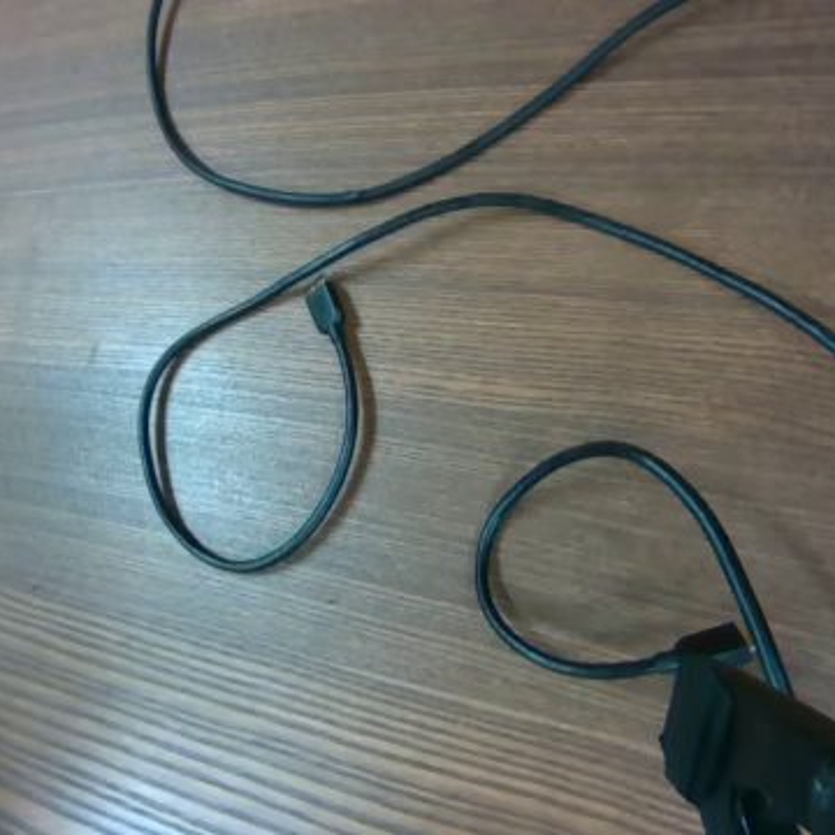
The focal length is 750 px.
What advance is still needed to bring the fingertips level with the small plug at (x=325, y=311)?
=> ~11 in
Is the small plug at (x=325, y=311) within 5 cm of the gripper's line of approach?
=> yes
